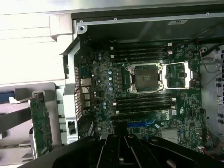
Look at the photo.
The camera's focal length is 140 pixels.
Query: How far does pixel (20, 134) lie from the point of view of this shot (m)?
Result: 0.36 m
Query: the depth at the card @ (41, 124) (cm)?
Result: 31 cm
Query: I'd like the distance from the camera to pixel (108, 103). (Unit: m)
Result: 0.35 m
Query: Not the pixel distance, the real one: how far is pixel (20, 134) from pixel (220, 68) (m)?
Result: 0.56 m
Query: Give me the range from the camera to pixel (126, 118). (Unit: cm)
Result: 35 cm
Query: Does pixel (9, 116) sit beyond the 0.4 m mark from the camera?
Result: no
